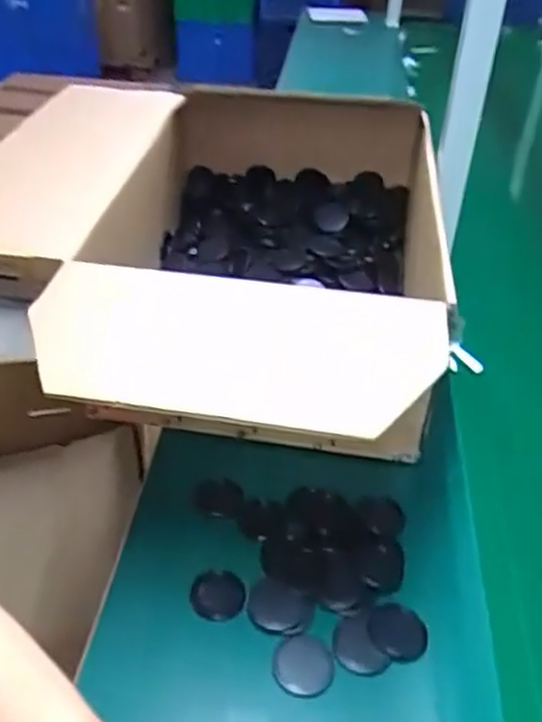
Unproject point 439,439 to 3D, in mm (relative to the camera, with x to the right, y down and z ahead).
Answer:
(186, 86, 806)

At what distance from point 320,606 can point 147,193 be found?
2.977ft

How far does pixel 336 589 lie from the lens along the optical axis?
673 mm

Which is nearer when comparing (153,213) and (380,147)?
(380,147)

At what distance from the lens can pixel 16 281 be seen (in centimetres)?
220.6

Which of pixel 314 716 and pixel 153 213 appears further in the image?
pixel 153 213

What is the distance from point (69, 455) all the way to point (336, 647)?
3.418 feet

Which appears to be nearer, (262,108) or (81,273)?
(81,273)

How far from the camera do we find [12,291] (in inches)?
87.73

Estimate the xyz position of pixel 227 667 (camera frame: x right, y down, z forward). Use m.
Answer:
(-0.038, 0.264, 0.625)

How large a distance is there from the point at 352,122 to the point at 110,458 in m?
0.856

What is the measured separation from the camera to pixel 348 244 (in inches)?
42.60

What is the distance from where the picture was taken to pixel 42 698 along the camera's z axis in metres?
0.343

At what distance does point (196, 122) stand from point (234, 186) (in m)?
0.129

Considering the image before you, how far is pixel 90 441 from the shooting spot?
1.543 meters

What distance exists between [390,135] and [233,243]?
318 mm

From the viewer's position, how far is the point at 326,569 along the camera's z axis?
0.690 metres

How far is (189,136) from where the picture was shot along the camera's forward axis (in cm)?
118.7

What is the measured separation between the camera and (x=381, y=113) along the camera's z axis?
3.769 feet

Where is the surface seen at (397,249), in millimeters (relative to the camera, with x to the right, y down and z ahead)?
(191, -170, 1092)

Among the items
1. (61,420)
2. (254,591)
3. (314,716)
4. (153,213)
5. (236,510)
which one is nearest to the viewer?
(314,716)

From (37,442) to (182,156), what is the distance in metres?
0.710

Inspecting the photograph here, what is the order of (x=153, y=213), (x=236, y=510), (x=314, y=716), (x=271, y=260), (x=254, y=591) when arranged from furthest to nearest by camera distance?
(x=153, y=213) → (x=271, y=260) → (x=236, y=510) → (x=254, y=591) → (x=314, y=716)
